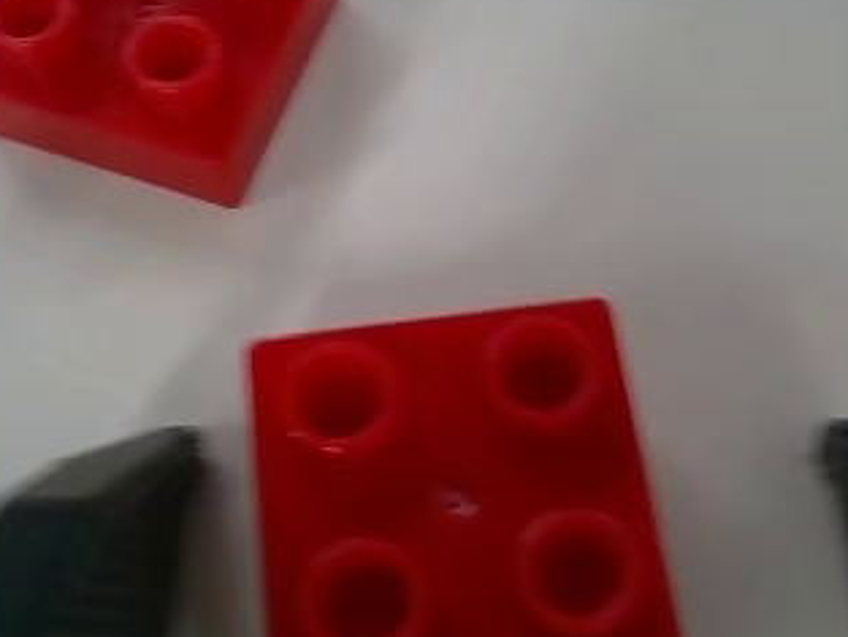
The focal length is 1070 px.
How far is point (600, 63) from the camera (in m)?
0.118
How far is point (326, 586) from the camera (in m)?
0.081
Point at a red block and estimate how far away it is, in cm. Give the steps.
Position in the image: (461, 546)
Endpoints: (261, 537), (647, 486)
Size in pixels = sqrt((647 - 261)^2 + (537 - 486)^2) = 389 px
Actual size: about 3.2 cm
Distance = focal length * actual size / size in pixels = 1070 * 3.2 / 389 = 8.8 cm
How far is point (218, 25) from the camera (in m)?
0.109
